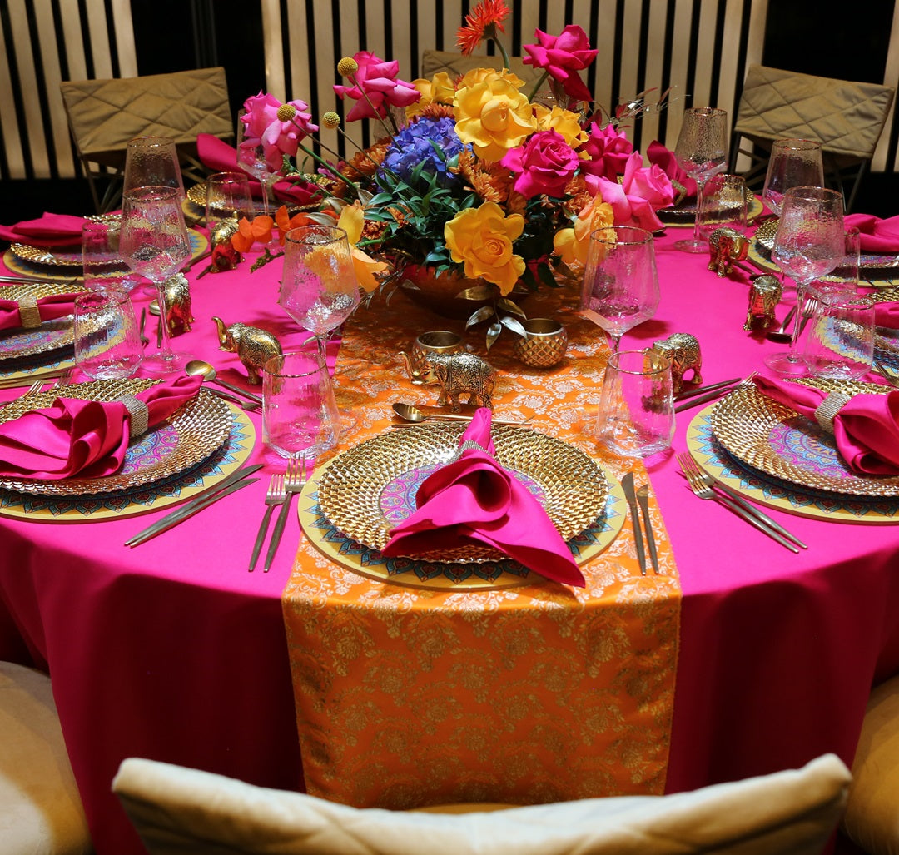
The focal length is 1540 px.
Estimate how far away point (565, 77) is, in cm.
206.5
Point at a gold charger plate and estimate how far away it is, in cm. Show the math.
Position in the image: (446, 569)
Edges: (316, 547), (616, 536)
Size in pixels = sqrt((616 - 316)**2 + (547 - 536)**2) = 300 px
Actual size ~ 30.5 cm
Depth = focal length * actual size / size in pixels = 1540 * 30.5 / 300 = 156.6 cm
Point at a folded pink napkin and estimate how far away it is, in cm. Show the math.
Position in the image: (483, 512)
Edges: (422, 483), (582, 574)
Size in pixels = sqrt((582 - 422)**2 + (574 - 483)**2) = 184 px
Actual size ~ 18.6 cm
Depth = focal length * actual size / size in pixels = 1540 * 18.6 / 184 = 155.7 cm
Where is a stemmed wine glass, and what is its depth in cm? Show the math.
Position in the image: (156, 254)
Edges: (149, 187), (166, 372)
Size in pixels = sqrt((166 - 149)**2 + (372 - 187)**2) = 186 px
Actual size ~ 24.3 cm
Depth = focal length * actual size / size in pixels = 1540 * 24.3 / 186 = 201.2 cm
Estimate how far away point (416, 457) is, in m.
1.746
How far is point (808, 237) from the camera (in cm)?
198.8
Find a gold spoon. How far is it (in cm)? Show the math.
Position in the image: (436, 417)
Edges: (394, 412), (526, 423)
Size in pixels = sqrt((526 - 394)**2 + (423 - 412)**2) = 132 px
Actual size ~ 16.0 cm
Depth = focal length * actual size / size in pixels = 1540 * 16.0 / 132 = 186.7 cm
